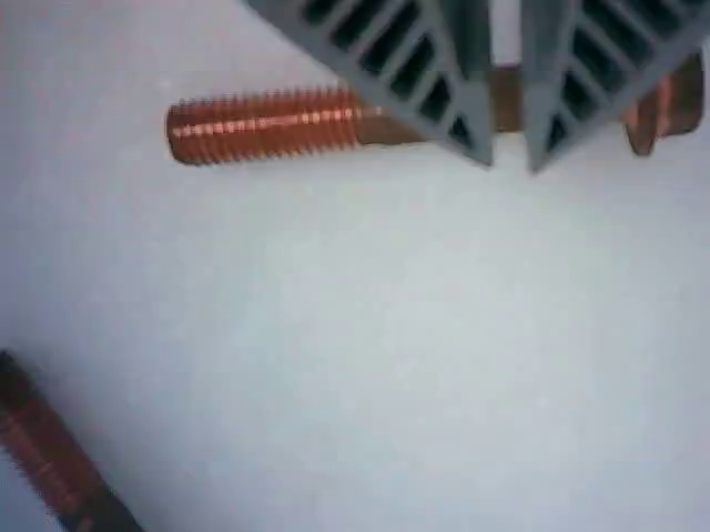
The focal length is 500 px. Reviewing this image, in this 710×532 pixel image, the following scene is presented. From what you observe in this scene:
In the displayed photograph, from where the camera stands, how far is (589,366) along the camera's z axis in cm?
16.1

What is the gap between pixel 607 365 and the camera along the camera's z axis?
16.1 cm

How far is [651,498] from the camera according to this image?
0.486 ft

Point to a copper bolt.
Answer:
(267, 123)
